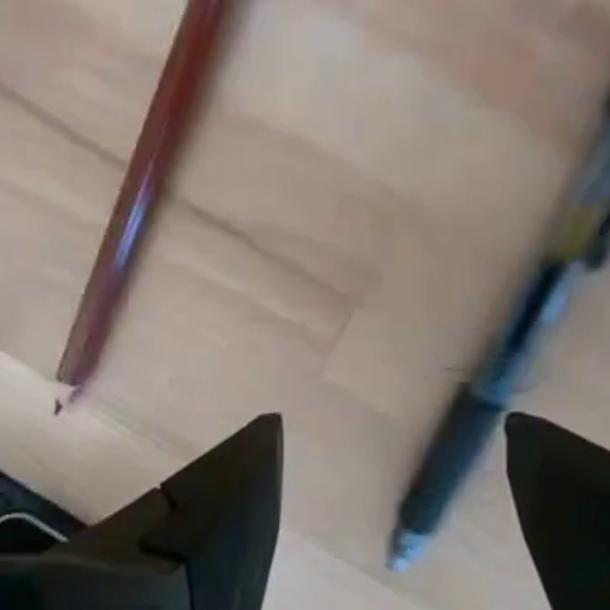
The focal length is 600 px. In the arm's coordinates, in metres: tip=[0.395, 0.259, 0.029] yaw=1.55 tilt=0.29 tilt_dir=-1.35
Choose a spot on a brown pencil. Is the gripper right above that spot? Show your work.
Brown pencil: at (136, 203)
Where the gripper would land: (416, 376)
Gap right in the picture ≈ -0.063 m
Gap up in the picture ≈ 0.034 m
Picture right, in the arm's axes = (cos(yaw), sin(yaw)) = (cos(1.55), sin(1.55)) = (0.021, 1.000)
Picture up, in the arm's axes = (-sin(yaw), cos(yaw)) = (-1.000, 0.021)
Move = gap right × picture right + gap up × picture up = -0.063 × (0.021, 1.000) + 0.034 × (-1.000, 0.021) = (-0.035, -0.062) m
New position = tip + move = (0.395, 0.259) + (-0.035, -0.062) = (0.360, 0.197) m
Length of the move = √((-0.035)² + (-0.062)²) = 0.071 m
Lined up (within 0.02 m)? 0.071 ≥ 0.02, so no
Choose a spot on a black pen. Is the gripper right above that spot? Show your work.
Black pen: at (537, 313)
Where the gripper would land: (416, 376)
Gap right in the picture ≈ 0.023 m
Gap up in the picture ≈ 0.016 m
Picture right, in the arm's axes = (cos(yaw), sin(yaw)) = (cos(1.55), sin(1.55)) = (0.021, 1.000)
Picture up, in the arm's axes = (-sin(yaw), cos(yaw)) = (-1.000, 0.021)
Move = gap right × picture right + gap up × picture up = 0.023 × (0.021, 1.000) + 0.016 × (-1.000, 0.021) = (-0.016, 0.023) m
New position = tip + move = (0.395, 0.259) + (-0.016, 0.023) = (0.379, 0.282) m
Length of the move = √((-0.016)² + 0.023²) = 0.028 m
Lined up (within 0.02 m)? 0.028 ≥ 0.02, so no
